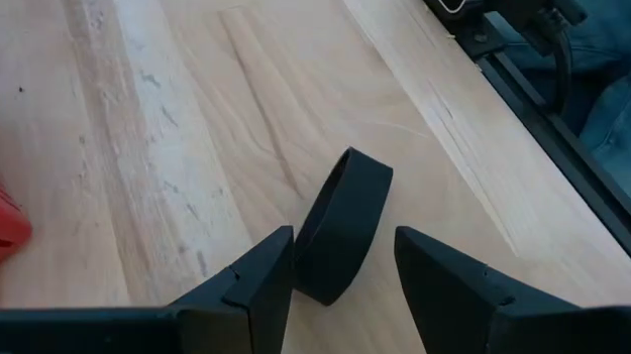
- d_depth(the spot at <251, 45>, the spot at <176, 160>): 2.8 centimetres
- lens-to-spot at <364, 316> distance: 11.7 centimetres
- distance from camera to the spot at <200, 267>: 12.1 centimetres
- the spot at <432, 242> camera depth: 9.1 centimetres
